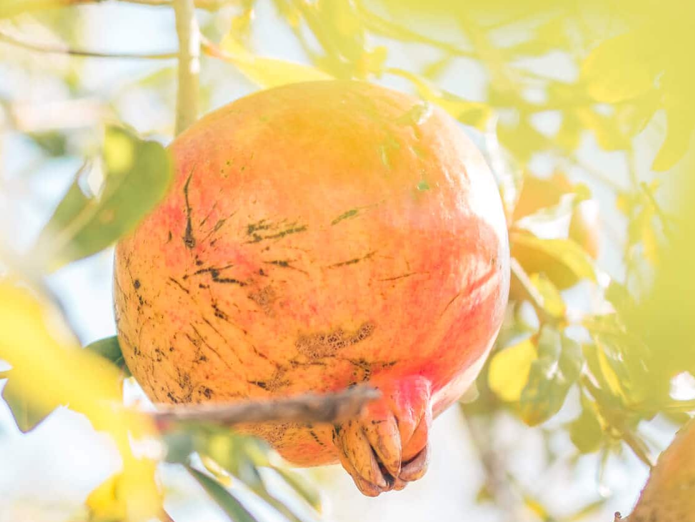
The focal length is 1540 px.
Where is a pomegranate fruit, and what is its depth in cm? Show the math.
Pixel: (319, 270)
Edge pixels: (115, 273), (505, 264)
Span in pixels = sqrt((505 - 115)^2 + (273 - 264)^2) = 390 px
Real span ≈ 9.2 cm
Depth = focal length * real span / span in pixels = 1540 * 9.2 / 390 = 36.3 cm
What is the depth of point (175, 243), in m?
0.369
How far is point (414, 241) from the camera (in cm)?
36.0
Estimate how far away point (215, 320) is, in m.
0.360
